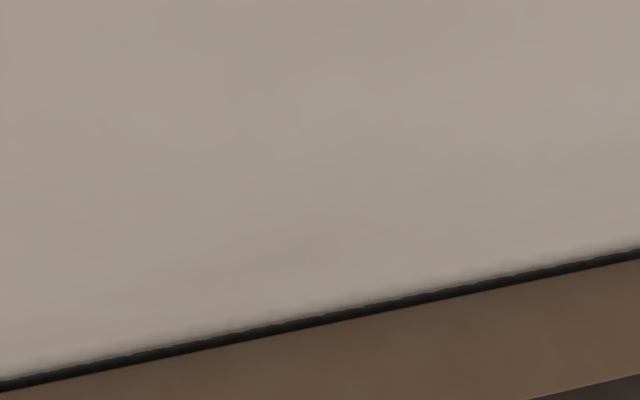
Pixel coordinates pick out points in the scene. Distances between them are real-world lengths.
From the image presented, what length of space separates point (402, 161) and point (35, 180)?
0.12m

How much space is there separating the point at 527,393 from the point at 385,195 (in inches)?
9.22

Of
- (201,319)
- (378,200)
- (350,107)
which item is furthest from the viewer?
(201,319)

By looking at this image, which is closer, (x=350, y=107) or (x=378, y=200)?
(x=350, y=107)

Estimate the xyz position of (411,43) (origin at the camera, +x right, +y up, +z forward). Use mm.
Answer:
(23, 39, 130)

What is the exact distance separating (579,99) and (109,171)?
15.3 centimetres

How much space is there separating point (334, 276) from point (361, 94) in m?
0.18

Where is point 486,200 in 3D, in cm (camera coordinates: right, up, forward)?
(7.8, 0.0, 24.6)

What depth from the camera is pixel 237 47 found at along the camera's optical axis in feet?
0.39

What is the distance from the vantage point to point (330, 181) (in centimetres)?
19.2

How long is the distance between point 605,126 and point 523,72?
0.223ft

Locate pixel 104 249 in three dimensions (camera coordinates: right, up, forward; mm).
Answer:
(-85, -19, 205)

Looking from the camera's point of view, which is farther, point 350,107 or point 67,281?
point 67,281

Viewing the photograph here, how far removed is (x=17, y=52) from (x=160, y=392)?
0.31 m

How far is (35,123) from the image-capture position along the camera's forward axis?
0.13m

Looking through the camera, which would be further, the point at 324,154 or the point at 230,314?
the point at 230,314

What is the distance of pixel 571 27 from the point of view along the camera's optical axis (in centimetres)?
13.8

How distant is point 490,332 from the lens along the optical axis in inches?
14.99

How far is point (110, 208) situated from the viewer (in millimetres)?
175

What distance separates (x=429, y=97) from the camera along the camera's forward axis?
0.15 meters

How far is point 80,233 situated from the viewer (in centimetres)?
18.8

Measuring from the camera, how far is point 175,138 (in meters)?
0.15

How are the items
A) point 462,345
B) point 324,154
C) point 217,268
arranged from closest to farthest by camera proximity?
point 324,154 → point 217,268 → point 462,345
